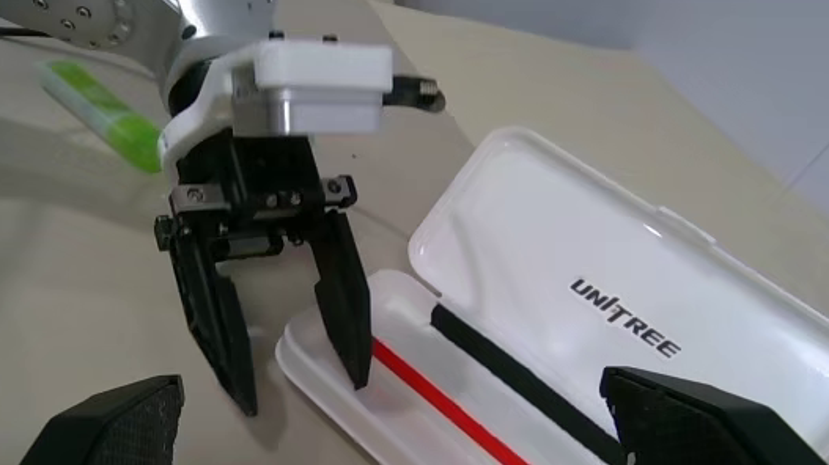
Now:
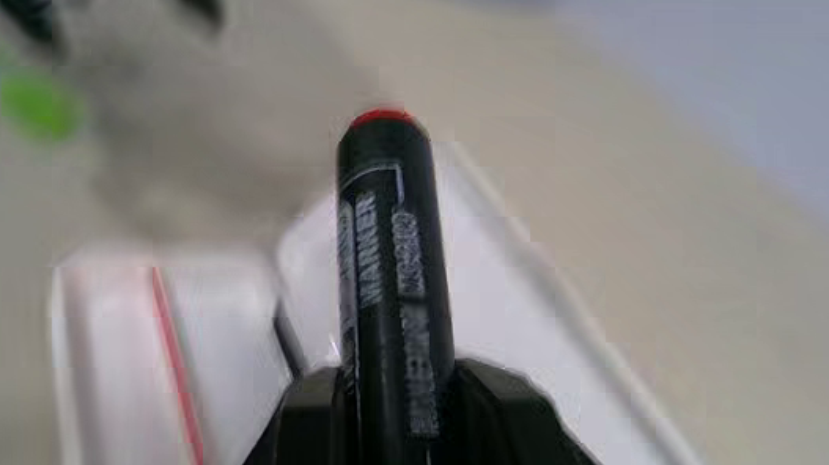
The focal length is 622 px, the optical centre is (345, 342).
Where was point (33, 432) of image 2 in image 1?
hidden
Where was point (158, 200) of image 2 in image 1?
hidden
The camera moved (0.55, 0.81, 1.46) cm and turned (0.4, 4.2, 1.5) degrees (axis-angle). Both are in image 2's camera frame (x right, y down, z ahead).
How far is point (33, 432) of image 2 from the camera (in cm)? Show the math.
Same point in image 1: hidden, so can't triangulate
Depth ~ 20.9 cm
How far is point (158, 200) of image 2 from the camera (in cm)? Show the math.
Same point in image 1: hidden, so can't triangulate
Depth ~ 32.2 cm
